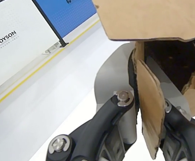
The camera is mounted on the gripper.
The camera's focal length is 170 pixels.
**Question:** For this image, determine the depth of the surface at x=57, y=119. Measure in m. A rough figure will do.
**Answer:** 1.7 m

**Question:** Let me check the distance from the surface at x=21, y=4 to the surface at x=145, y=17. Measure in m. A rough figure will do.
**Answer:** 3.0 m

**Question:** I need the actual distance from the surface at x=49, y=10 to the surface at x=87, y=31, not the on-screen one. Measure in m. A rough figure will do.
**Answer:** 0.7 m

